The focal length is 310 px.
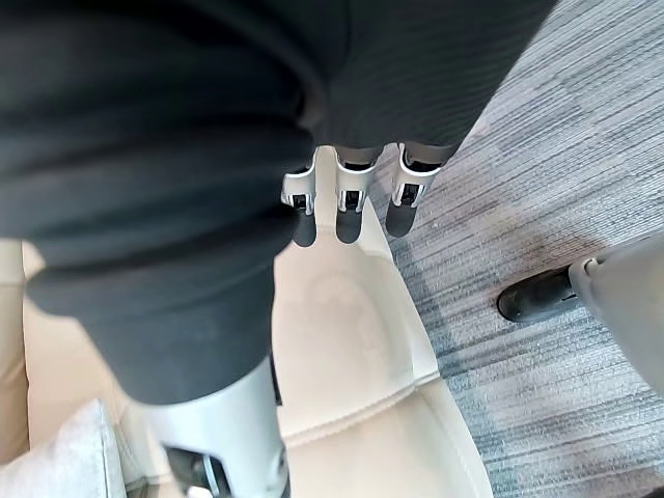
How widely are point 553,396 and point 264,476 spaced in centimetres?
58.4

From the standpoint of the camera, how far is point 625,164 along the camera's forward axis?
0.469 m

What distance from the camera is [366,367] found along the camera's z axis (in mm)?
288

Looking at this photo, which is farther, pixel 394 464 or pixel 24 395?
pixel 24 395

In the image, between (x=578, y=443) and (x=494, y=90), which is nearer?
(x=494, y=90)

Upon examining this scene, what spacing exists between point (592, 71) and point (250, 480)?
2.376 feet

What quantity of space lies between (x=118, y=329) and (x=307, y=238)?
116mm

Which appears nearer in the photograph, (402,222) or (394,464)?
(402,222)

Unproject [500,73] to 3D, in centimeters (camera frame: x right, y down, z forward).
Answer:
(3.7, -4.0, 6.6)

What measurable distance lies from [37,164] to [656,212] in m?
0.659

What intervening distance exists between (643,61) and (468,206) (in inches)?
13.22

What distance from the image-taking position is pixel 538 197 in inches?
20.23

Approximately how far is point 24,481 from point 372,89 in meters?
0.433

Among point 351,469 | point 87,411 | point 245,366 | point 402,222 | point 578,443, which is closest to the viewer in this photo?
point 245,366

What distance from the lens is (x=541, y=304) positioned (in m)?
0.482

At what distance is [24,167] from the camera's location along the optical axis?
0.127 ft

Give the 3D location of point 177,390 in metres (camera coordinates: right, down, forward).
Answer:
(-0.028, 0.025, 0.060)

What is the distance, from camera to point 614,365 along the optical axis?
452 mm

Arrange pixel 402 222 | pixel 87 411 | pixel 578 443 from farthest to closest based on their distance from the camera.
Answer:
pixel 578 443, pixel 87 411, pixel 402 222

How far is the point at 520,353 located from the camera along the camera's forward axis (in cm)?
51.4

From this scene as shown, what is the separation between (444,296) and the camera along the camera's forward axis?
564mm

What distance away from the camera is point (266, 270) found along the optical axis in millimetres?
64

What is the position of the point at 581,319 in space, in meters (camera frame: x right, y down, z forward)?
(0.392, 0.087, 0.476)
